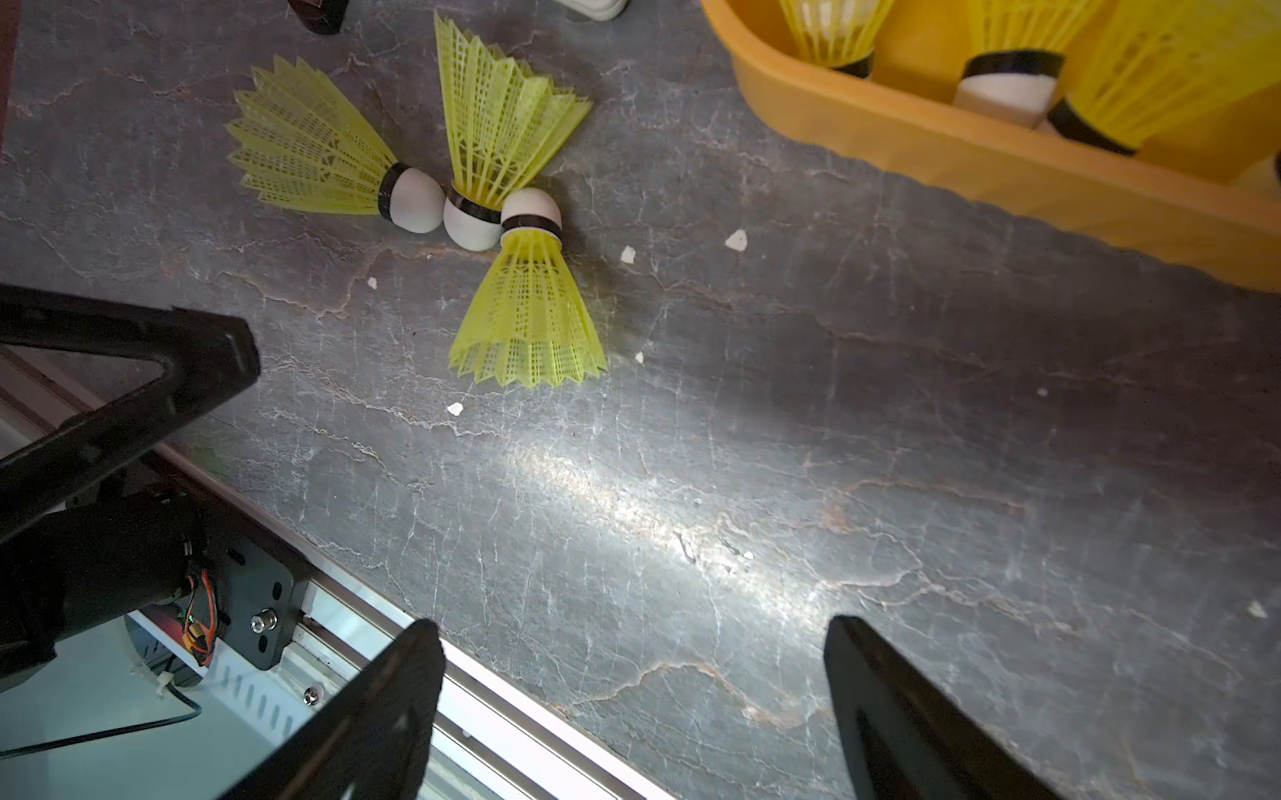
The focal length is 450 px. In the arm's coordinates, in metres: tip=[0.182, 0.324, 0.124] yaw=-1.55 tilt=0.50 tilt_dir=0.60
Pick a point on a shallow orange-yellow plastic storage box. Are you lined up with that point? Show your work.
Shallow orange-yellow plastic storage box: pixel (1158, 204)
Going straight down, the gripper lands at: (706, 499)
Error right in the picture ≈ 0.115 m
Error up in the picture ≈ 0.093 m
Picture right, in the arm's axes = (cos(yaw), sin(yaw)) = (cos(-1.55), sin(-1.55)) = (0.021, -1.000)
Picture up, in the arm's axes = (-sin(yaw), cos(yaw)) = (1.000, 0.021)
Move = error right × picture right + error up × picture up = 0.115 × (0.021, -1.000) + 0.093 × (1.000, 0.021) = (0.095, -0.113) m
New position = tip + move = (0.182, 0.324) + (0.095, -0.113) = (0.277, 0.211) m
Distance to move = √(0.095² + (-0.113)²) = 0.148 m
Lined up (within 0.02 m)? 0.148 ≥ 0.02, so no
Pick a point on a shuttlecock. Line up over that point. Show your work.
Shuttlecock: pixel (313, 157)
Going straight down, the gripper lands at: (706, 499)
Error right in the picture ≈ -0.167 m
Error up in the picture ≈ 0.141 m
Picture right, in the arm's axes = (cos(yaw), sin(yaw)) = (cos(-1.55), sin(-1.55)) = (0.021, -1.000)
Picture up, in the arm's axes = (-sin(yaw), cos(yaw)) = (1.000, 0.021)
Move = error right × picture right + error up × picture up = -0.167 × (0.021, -1.000) + 0.141 × (1.000, 0.021) = (0.137, 0.170) m
New position = tip + move = (0.182, 0.324) + (0.137, 0.170) = (0.319, 0.494) m
Distance to move = √(0.137² + 0.170²) = 0.218 m
Lined up before the move (within 0.02 m)? 0.218 ≥ 0.02, so no
